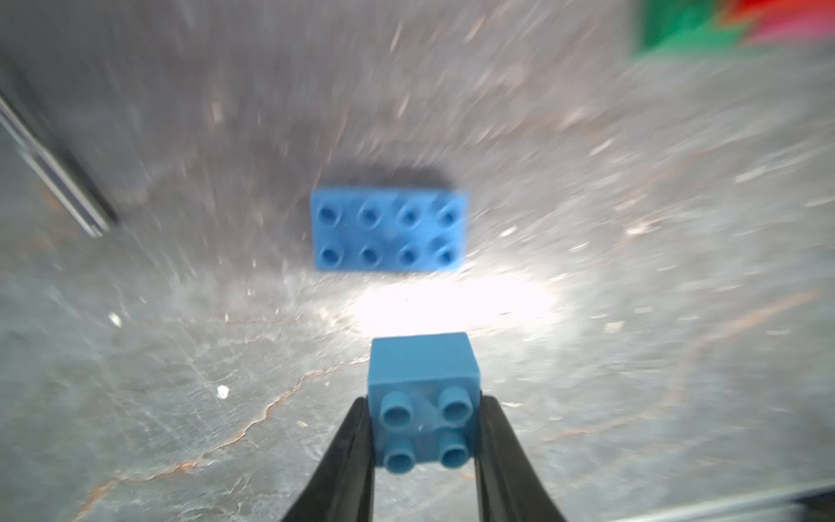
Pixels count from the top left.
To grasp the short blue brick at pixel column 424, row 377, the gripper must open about 3 cm.
